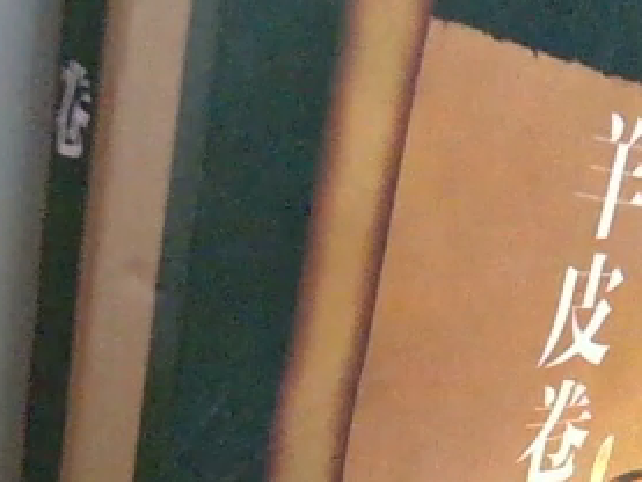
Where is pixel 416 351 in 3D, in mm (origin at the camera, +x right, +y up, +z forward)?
(10, -12, 100)

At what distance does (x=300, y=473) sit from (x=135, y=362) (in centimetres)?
2.4

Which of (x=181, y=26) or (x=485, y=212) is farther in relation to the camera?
(x=485, y=212)

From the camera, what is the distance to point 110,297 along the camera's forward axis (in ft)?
0.252

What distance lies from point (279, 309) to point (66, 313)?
0.020 meters

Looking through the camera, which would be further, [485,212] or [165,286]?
[485,212]

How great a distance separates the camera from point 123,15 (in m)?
0.075

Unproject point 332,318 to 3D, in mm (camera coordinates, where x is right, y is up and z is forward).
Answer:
(1, -8, 91)

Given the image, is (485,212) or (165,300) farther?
(485,212)

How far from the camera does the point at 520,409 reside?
11.5 cm

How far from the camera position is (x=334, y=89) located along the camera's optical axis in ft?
0.285

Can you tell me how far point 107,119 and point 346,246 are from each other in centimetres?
2.7

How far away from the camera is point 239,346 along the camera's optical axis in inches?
3.33

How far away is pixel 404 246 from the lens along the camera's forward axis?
0.315 ft

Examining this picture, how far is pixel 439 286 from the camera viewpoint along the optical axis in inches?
3.97

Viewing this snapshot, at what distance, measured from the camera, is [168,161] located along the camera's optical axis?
0.077 metres

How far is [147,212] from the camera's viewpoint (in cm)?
7.7

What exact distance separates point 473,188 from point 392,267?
14mm

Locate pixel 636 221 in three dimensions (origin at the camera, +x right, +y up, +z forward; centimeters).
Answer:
(4.1, 0.2, 12.5)

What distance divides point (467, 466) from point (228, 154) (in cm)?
5.2

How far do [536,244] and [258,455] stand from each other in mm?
44
